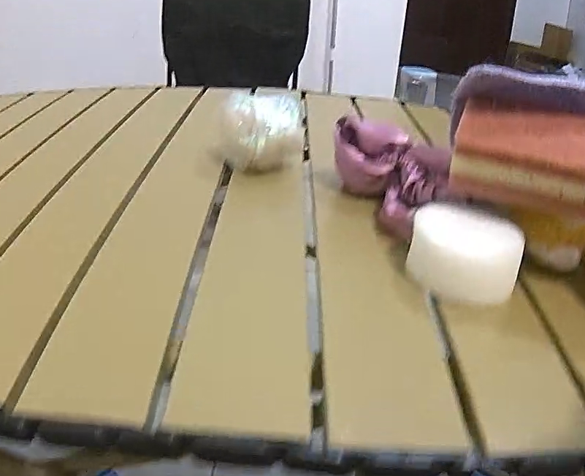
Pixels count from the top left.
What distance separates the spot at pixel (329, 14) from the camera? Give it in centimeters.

The camera is 166.3 centimeters from the spot at pixel (329, 14).

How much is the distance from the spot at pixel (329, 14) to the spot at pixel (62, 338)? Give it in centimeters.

My estimate is 165.2 centimeters.

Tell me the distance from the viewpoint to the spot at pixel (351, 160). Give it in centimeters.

Looks like 35.0 centimeters.

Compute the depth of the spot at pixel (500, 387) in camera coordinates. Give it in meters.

Approximately 0.207 meters.

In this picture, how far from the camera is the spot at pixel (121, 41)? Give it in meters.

The depth is 1.687 meters.

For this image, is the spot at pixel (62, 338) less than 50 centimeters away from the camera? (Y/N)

Y.

